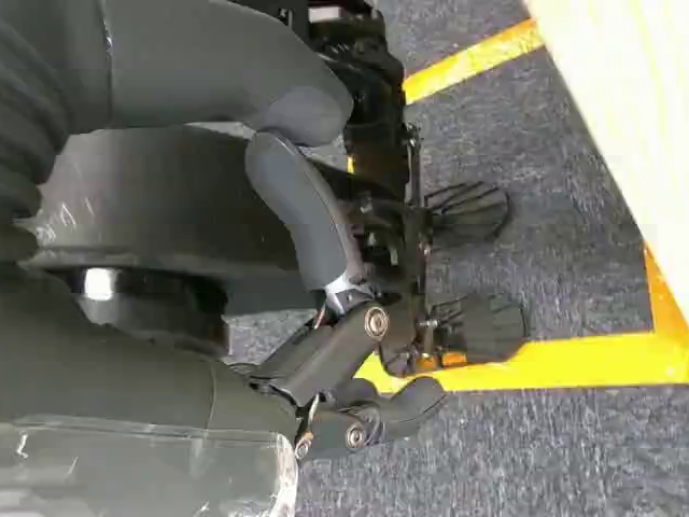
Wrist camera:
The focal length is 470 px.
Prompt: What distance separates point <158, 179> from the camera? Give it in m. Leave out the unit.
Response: 0.263

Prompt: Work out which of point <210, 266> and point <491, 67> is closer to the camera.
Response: point <210, 266>

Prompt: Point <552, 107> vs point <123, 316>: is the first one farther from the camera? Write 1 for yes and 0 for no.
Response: 1

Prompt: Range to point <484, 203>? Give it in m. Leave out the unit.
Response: 0.716

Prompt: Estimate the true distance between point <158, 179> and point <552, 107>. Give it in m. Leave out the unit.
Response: 0.638

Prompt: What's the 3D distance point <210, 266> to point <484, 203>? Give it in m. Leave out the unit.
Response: 0.546

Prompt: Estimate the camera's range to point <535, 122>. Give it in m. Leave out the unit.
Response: 0.715

